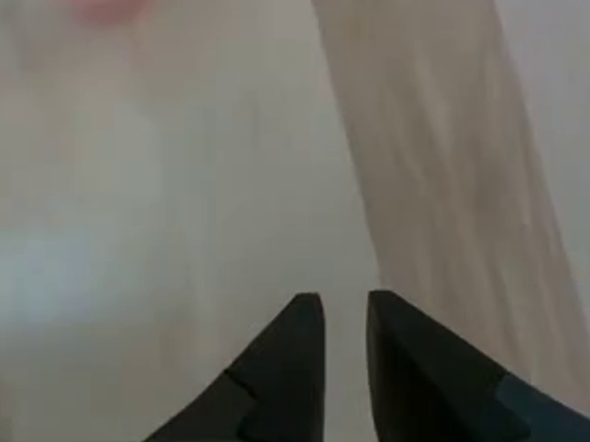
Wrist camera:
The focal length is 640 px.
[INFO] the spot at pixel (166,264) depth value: 14.3 centimetres
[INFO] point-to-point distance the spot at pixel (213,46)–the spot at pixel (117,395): 8.3 centimetres
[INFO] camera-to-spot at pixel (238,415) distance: 6.5 centimetres
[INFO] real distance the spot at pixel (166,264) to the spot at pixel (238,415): 8.2 centimetres
